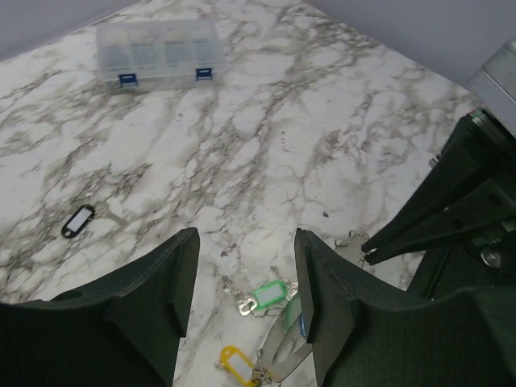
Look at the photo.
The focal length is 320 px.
Q: In the camera image, which side of the hand is the green key located at column 266, row 295 on: right or left?
a: right b: left
A: a
Q: Looking from the yellow key located at column 232, row 357 in the image, is the green key located at column 266, row 295 up or down?
a: down b: up
A: b
Q: is the yellow key located at column 232, row 357 on the right or left of the robot hand in this shot?
a: right b: left
A: b
